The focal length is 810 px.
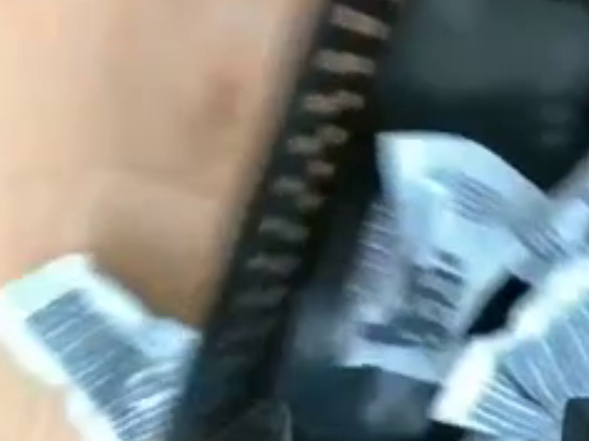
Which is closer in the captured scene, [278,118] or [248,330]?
[278,118]

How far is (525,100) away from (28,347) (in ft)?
0.39

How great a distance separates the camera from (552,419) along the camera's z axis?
0.543ft

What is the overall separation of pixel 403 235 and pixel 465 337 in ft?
0.10

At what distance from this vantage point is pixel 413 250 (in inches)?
5.88

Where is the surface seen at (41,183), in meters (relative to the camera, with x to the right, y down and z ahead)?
(-0.054, -0.008, 0.178)

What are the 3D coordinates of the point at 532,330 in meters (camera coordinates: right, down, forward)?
(0.048, 0.022, 0.157)

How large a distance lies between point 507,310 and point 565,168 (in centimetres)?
3.3

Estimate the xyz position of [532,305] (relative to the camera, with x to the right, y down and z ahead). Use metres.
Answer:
(0.047, 0.017, 0.156)

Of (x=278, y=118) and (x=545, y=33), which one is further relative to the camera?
(x=545, y=33)

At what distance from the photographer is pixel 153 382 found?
0.18 m

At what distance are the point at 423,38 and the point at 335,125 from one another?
2.8 cm

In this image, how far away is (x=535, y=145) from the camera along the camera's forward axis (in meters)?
0.17

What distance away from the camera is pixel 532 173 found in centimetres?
16.8

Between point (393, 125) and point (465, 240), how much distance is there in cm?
3.2

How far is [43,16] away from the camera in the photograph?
17.1cm

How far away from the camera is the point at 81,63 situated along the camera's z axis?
172 mm

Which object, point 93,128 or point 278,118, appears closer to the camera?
point 278,118

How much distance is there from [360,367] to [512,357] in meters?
0.04

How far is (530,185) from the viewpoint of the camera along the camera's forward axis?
15.3 centimetres

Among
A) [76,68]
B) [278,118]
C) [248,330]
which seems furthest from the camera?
[76,68]

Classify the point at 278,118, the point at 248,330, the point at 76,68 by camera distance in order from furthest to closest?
the point at 76,68 > the point at 248,330 > the point at 278,118

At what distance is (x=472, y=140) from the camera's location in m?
0.17
